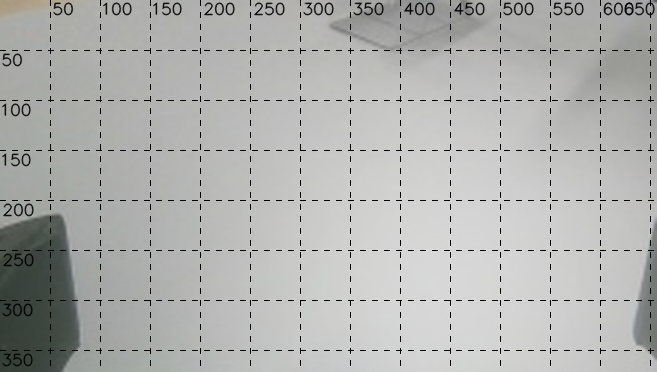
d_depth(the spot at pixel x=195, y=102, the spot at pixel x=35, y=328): 24.6 centimetres
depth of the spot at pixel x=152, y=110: 30.7 centimetres
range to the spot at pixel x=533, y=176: 30.0 centimetres
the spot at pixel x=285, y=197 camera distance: 25.9 centimetres
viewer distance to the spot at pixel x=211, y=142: 28.9 centimetres
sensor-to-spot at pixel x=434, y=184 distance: 28.3 centimetres
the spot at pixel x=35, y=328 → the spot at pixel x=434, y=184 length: 22.9 centimetres
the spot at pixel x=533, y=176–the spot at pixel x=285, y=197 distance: 13.1 centimetres
